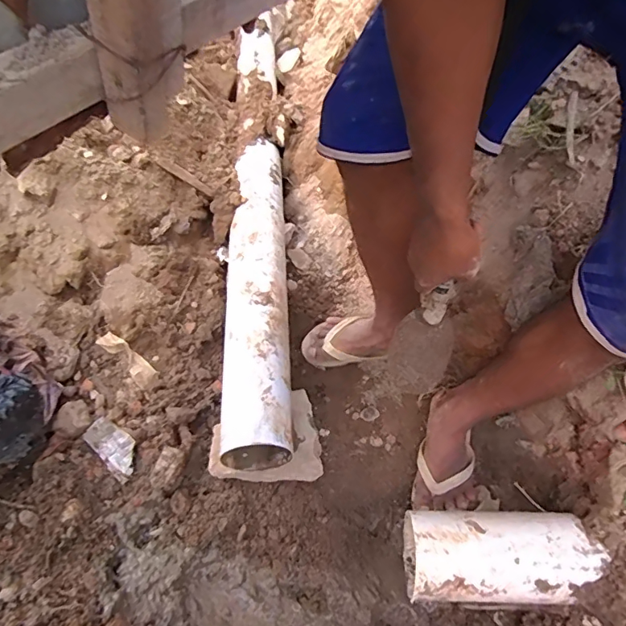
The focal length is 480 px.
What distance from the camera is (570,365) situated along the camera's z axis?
60.7cm

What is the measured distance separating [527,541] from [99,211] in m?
0.871

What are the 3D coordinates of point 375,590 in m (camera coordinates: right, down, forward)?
(0.100, 0.447, 0.772)

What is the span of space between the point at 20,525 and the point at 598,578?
79.8 centimetres

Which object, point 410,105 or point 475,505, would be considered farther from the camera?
point 475,505

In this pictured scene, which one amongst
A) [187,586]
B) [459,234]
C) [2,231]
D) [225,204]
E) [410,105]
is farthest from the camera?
[225,204]

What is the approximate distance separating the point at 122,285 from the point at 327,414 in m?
0.462

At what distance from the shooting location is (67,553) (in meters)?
0.699

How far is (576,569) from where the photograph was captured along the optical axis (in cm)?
62.7

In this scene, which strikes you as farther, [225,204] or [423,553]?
[225,204]

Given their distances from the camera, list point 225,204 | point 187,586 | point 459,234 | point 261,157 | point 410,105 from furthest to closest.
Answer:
point 261,157 → point 225,204 → point 187,586 → point 459,234 → point 410,105

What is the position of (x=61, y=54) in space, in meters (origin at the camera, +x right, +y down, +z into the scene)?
(-0.250, -0.257, 0.477)

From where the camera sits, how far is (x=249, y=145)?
3.740 feet

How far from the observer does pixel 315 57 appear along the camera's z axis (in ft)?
4.542

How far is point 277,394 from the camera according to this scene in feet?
2.491

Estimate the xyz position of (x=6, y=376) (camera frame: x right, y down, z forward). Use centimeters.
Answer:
(-48.0, 10.0, 75.2)

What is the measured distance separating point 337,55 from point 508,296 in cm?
68.0

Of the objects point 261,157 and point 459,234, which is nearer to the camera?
point 459,234

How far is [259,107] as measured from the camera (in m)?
1.216

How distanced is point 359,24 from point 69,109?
0.803 m

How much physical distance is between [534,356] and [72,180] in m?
0.815

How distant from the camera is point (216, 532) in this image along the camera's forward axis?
77.5 cm

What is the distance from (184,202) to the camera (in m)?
0.983
